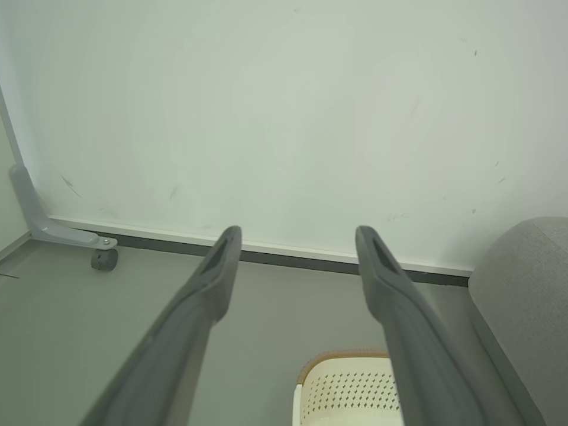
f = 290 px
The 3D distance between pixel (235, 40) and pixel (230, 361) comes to 62.1 cm.
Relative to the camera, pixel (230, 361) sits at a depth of 56.0 cm.
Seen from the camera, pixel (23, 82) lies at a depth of 59.8 cm.
